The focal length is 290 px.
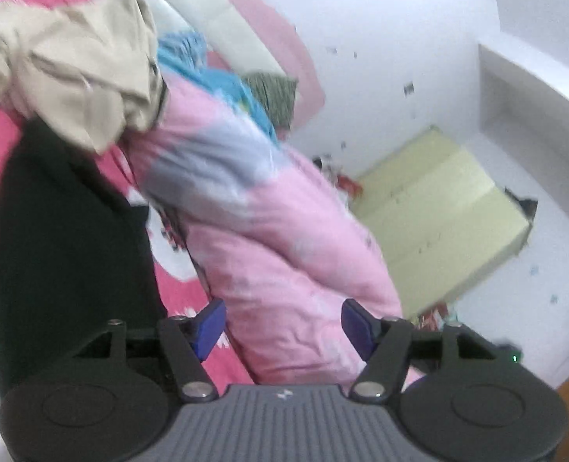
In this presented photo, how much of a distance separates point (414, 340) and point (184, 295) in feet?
1.074

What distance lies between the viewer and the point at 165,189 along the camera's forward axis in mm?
401

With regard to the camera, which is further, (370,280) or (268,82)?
(268,82)

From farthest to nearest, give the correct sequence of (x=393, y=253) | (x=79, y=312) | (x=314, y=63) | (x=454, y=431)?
(x=393, y=253), (x=314, y=63), (x=79, y=312), (x=454, y=431)

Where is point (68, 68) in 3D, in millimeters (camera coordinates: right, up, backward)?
(-274, 209, -247)

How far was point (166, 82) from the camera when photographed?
0.385 metres

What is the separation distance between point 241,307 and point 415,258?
1.472m

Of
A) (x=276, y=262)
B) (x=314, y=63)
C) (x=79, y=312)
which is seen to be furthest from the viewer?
(x=314, y=63)

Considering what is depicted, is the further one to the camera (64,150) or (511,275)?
(511,275)

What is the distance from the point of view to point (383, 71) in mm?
1410

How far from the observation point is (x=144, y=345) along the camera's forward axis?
0.084 m

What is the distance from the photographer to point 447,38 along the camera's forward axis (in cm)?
130.9

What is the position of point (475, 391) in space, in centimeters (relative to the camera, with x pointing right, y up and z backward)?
(4.4, -3.6, -4.8)

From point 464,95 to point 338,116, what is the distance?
1.087 m

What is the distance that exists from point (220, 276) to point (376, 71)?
1.520 m

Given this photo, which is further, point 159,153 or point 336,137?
point 336,137

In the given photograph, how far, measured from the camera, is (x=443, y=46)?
1.349 m

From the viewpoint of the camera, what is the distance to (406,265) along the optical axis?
159.3 centimetres

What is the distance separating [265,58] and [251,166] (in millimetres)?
1052

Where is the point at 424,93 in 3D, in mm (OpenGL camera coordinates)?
(918, 912, -1591)

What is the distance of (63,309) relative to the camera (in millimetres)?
192

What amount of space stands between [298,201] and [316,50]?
1.188 metres

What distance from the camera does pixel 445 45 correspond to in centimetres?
134.5
